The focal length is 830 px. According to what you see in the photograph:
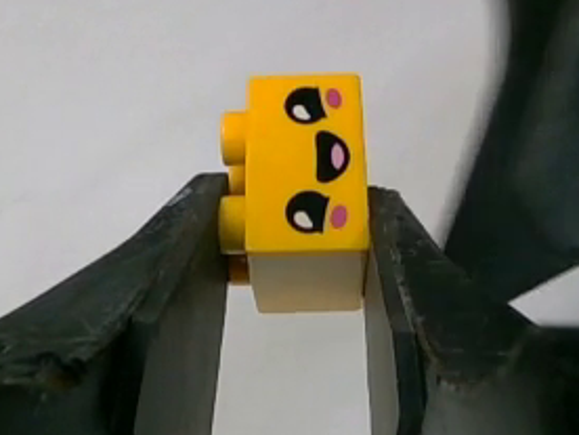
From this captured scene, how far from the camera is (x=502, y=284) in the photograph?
7.28 inches

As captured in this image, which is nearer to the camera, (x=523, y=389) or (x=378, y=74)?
(x=523, y=389)

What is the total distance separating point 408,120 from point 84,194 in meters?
0.203

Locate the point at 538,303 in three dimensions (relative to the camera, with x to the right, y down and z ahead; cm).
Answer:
(13.1, 4.5, 43.7)

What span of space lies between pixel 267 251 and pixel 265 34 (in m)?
0.483

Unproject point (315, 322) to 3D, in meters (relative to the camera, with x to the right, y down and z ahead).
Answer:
(0.003, 0.011, 0.087)

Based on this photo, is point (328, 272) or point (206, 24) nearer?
point (328, 272)

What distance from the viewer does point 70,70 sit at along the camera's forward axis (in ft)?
1.851

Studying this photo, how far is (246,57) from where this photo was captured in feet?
1.839

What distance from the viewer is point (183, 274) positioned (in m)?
0.100

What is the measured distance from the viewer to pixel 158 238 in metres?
0.111

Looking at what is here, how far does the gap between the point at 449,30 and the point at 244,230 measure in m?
0.479

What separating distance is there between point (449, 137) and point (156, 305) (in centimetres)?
43.4

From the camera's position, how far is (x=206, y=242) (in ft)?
0.381

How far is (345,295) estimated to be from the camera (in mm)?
94

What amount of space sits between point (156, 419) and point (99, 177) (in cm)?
47.4

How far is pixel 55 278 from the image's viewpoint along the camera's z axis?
1.529ft

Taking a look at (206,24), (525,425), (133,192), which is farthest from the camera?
(206,24)

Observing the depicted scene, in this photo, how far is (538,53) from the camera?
19.8 centimetres

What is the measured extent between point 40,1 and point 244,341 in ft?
1.929

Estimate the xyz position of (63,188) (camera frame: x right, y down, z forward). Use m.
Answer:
(-0.135, -0.019, 0.503)

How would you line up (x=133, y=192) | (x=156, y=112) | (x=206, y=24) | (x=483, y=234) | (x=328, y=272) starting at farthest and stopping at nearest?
(x=206, y=24) > (x=156, y=112) > (x=133, y=192) > (x=483, y=234) > (x=328, y=272)
